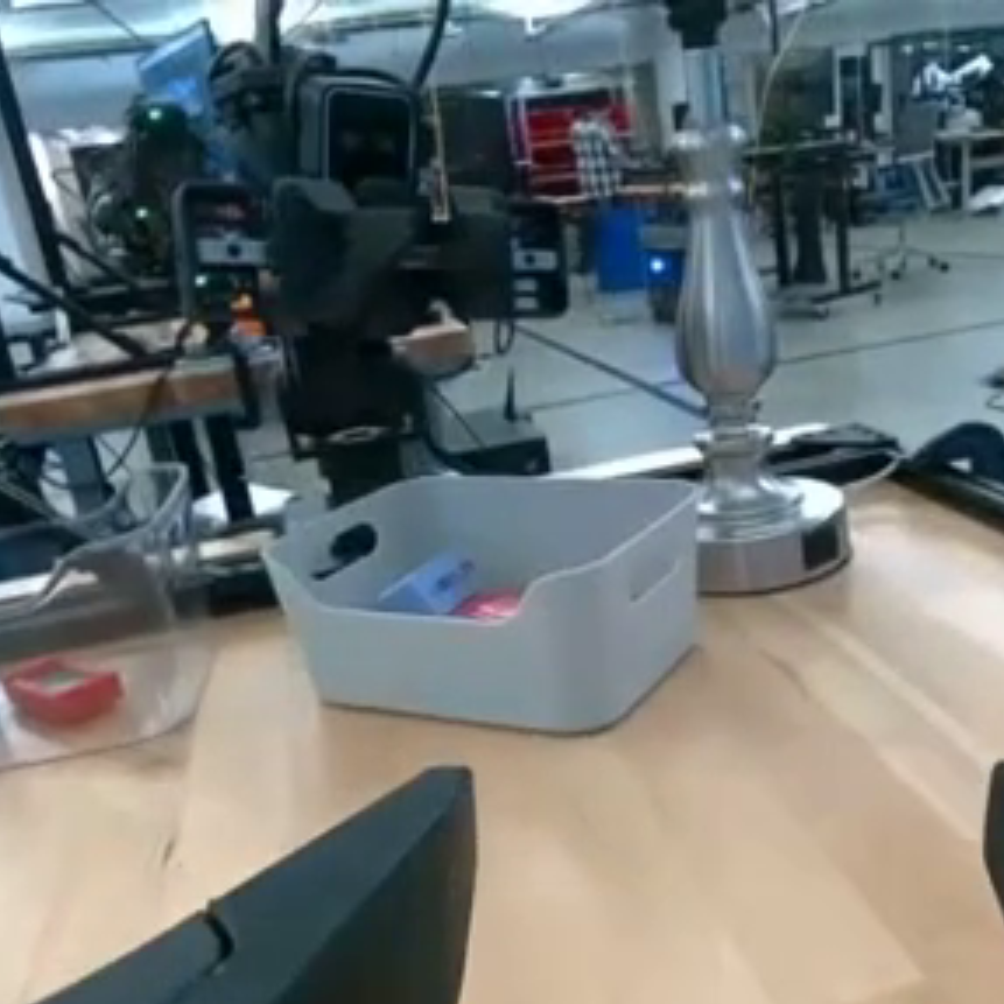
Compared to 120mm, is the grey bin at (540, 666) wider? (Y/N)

Y

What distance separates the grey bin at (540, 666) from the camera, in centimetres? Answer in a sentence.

The distance between the lens and the grey bin at (540, 666) is 50.6cm.

